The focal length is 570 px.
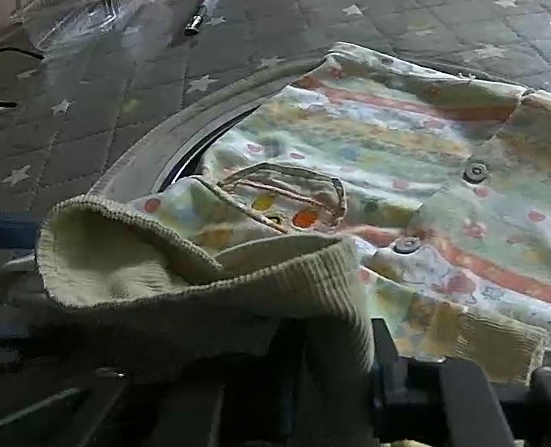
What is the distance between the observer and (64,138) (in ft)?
1.402

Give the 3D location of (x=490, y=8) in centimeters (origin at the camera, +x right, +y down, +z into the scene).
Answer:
(19.9, -20.2, 48.0)

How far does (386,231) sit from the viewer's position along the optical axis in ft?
0.948

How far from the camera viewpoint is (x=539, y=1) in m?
0.479

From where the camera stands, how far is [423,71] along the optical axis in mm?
397

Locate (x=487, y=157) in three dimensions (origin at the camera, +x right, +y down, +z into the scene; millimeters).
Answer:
(122, -37, 312)

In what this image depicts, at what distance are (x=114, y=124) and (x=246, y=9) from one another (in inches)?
8.73

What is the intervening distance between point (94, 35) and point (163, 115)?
0.794ft

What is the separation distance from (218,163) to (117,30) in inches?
12.89

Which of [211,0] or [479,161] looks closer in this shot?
[479,161]

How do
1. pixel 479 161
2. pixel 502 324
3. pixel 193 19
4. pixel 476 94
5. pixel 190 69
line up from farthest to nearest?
pixel 193 19 → pixel 190 69 → pixel 476 94 → pixel 479 161 → pixel 502 324

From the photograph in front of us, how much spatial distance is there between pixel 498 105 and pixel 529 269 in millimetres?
136

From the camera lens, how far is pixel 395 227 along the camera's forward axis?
0.957ft

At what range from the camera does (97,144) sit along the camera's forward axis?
1.347 feet

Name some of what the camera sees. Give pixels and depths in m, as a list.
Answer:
- small pastel printed cardigan (515, 191): 0.292 m
- pen (203, 8): 0.565 m

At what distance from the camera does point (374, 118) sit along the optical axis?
37.3 centimetres

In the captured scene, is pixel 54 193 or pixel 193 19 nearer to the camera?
pixel 54 193

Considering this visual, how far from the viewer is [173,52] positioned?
0.515 m
